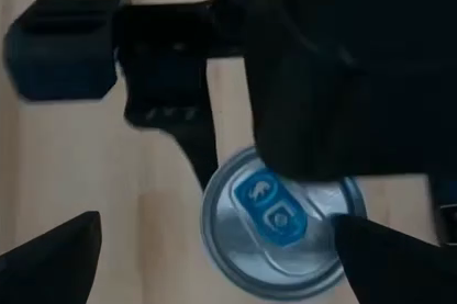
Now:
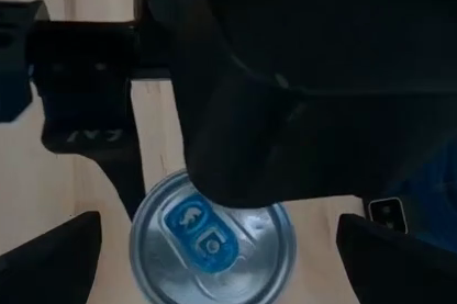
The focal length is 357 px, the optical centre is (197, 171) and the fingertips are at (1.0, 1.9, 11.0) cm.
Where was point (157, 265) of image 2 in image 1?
[227, 236]
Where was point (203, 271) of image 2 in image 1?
[271, 243]
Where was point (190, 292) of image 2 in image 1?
[258, 263]
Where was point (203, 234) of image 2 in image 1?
[272, 207]
